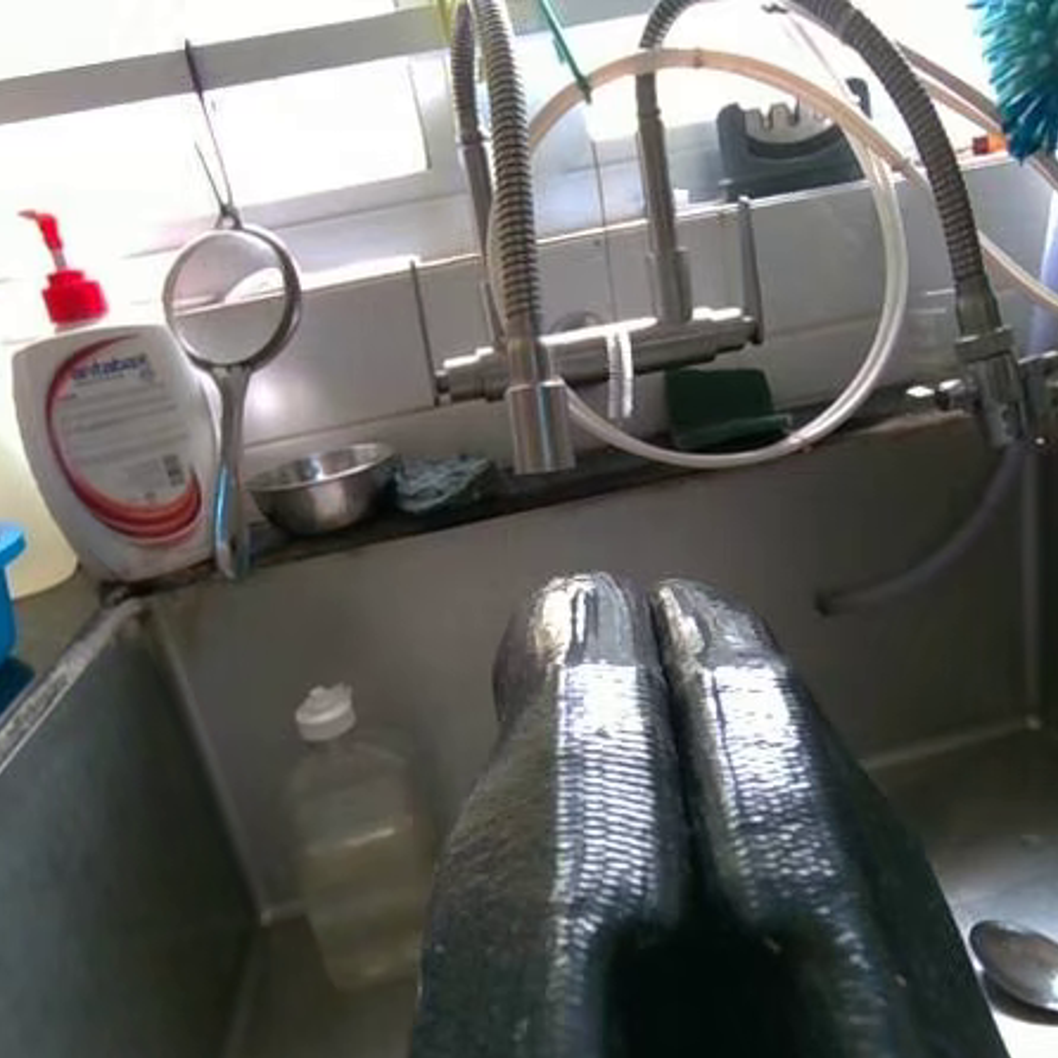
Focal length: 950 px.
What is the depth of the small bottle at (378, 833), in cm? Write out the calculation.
Physical size ≈ 7.0 cm
Edges: (296, 842), (426, 828)
Size in pixels = √((426 - 296)² + (842 - 828)²) = 131 px
Distance from the camera = focal length · physical size / size in pixels = 950 · 7.0 / 131 = 50.8 cm
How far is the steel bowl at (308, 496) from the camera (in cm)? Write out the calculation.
Physical size ≈ 7.4 cm
Edges: (262, 511), (391, 472)
Size in pixels = √((391 - 262)² + (511 - 472)²) = 135 px
Distance from the camera = focal length · physical size / size in pixels = 950 · 7.4 / 135 = 52.1 cm
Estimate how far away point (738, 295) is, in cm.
55.1
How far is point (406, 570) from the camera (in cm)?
53.8
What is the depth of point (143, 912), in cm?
42.4
